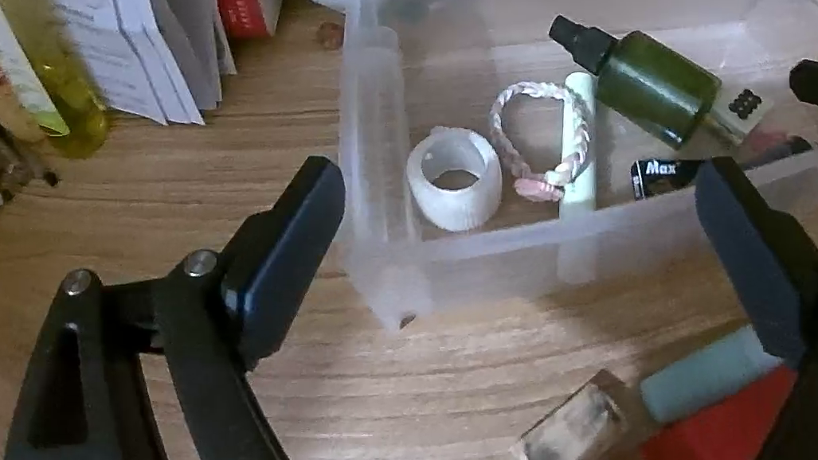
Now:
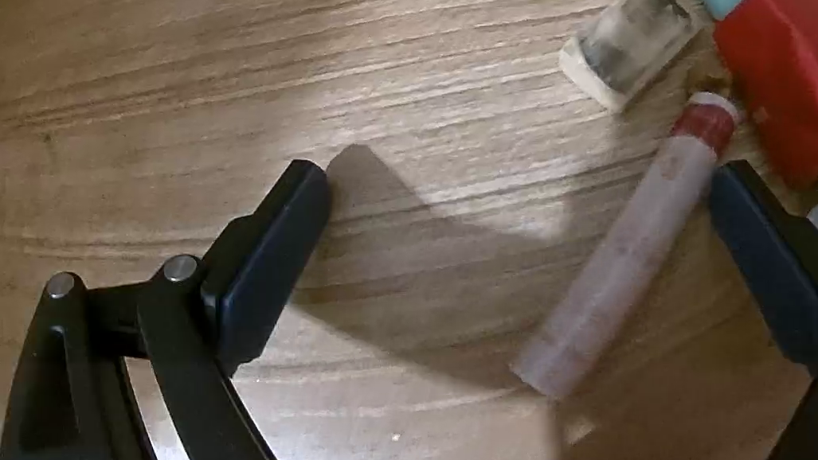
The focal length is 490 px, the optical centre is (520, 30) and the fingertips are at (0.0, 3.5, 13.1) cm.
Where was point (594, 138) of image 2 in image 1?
out of view
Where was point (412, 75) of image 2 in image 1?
[394, 446]
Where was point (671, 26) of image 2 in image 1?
[603, 430]
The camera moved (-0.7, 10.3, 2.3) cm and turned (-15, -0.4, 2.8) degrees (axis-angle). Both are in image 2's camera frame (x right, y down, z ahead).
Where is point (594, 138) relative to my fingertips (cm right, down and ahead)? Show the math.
Same point in image 1: out of view, so can't triangulate
Estimated depth ≈ 12.8 cm
Right of the camera = (x − centre x) × depth / focal length = (594 − 520) × 12.8 / 490 = 1.9 cm
Down from the camera = (y − centre y) × depth / focal length = (138 − 30) × 12.8 / 490 = 2.8 cm
From the fingertips = (right, down, depth) − fingertips = (1.9, 2.8, 12.8) − (0.0, 3.5, 13.1) = (1.9, -0.7, -0.3) cm
If I closed now, would that point be between the fingertips? maybe
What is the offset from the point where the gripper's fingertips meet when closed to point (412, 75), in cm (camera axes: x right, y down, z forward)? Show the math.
Same point in image 1: (394, 446)
Lens distortion: too large to triangulate
Estimated depth ≈ 13.7 cm
Right of the camera = (x − centre x) × depth / focal length = (412 − 520) × 13.7 / 490 = -3.0 cm
Down from the camera = (y − centre y) × depth / focal length = (75 − 30) × 13.7 / 490 = 1.3 cm
From the fingertips = (right, down, depth) − fingertips = (-3.0, 1.3, 13.7) − (0.0, 3.5, 13.1) = (-3.0, -2.2, 0.6) cm
If I closed now, would that point be between the fingertips? no
